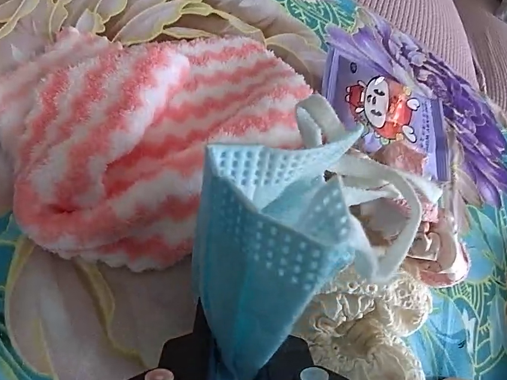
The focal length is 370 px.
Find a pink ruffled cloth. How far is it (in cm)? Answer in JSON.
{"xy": [103, 127], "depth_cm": 12.4}
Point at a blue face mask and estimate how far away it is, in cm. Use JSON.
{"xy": [276, 230], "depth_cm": 7.2}
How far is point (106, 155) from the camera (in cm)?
12.1
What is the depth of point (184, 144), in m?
0.153
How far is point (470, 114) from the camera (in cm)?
27.5
